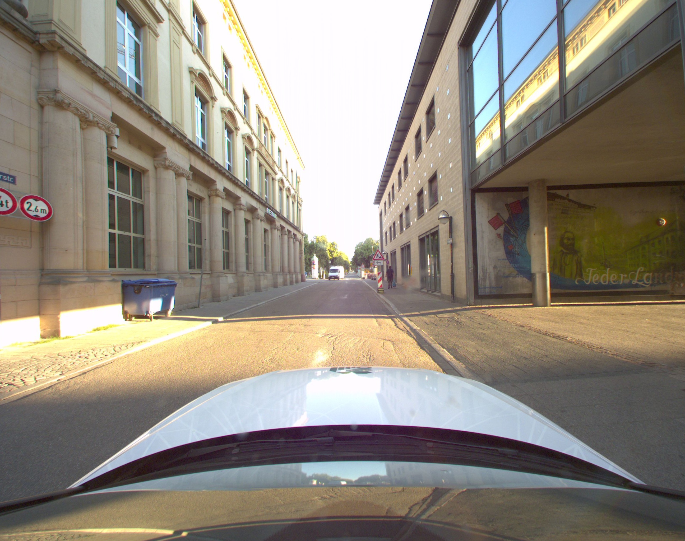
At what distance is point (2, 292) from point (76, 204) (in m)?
2.48

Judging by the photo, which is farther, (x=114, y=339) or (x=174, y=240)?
(x=174, y=240)

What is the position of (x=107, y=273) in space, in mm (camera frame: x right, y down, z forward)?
(-6893, 137, 7370)

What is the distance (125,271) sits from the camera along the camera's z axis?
29.0 feet

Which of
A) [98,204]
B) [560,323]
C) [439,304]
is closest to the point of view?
[560,323]

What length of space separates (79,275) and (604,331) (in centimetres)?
1229

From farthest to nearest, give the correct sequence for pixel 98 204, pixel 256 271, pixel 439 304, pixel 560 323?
pixel 256 271, pixel 439 304, pixel 98 204, pixel 560 323

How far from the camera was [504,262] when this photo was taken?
9.28 metres

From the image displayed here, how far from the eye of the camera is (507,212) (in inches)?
365

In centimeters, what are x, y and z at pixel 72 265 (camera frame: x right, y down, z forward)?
(-700, -9, 652)

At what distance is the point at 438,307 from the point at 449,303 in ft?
2.99

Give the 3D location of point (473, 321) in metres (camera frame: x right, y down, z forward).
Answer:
(3.35, 1.38, 6.78)

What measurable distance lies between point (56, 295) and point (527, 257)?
1390 cm

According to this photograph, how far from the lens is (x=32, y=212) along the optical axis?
5854 mm

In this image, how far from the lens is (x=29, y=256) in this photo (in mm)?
6029

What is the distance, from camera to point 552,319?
6450 millimetres

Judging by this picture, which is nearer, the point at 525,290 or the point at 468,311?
the point at 468,311

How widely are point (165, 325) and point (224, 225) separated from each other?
976 centimetres

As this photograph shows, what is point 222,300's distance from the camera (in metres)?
13.7

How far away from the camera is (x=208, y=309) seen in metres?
11.0

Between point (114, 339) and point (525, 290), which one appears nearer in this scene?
point (114, 339)

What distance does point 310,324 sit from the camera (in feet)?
24.6

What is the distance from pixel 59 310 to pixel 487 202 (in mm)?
12897
